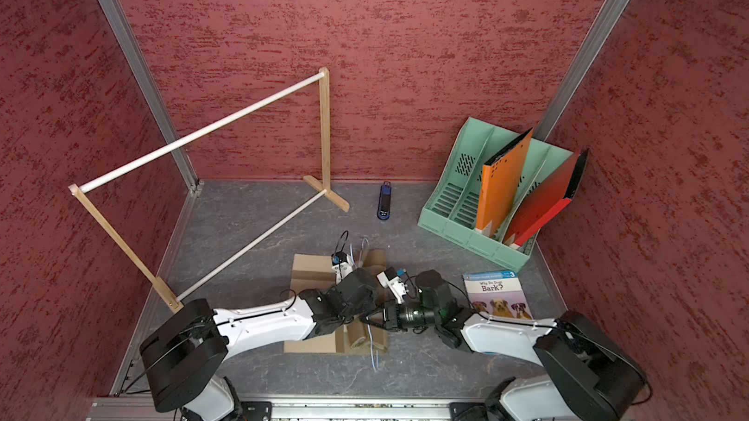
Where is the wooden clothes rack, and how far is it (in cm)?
(173, 301), 89.6 cm
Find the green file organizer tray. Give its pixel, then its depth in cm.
(450, 208), 115.1 cm
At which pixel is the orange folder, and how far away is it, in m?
(499, 179), 0.872 m
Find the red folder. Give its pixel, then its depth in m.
(570, 171), 0.836 m
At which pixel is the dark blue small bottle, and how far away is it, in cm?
(383, 211), 112.0 cm
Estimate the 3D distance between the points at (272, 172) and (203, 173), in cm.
26.4
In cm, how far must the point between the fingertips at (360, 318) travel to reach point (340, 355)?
11.8
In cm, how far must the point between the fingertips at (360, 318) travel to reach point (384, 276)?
11.8
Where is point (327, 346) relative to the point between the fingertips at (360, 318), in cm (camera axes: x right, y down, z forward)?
-8.2, 8.2, 3.9
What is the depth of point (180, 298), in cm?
92.2
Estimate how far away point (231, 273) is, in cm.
99.2
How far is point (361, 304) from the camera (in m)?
0.670
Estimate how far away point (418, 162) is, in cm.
120.4
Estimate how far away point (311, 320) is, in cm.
57.6
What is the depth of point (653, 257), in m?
0.719
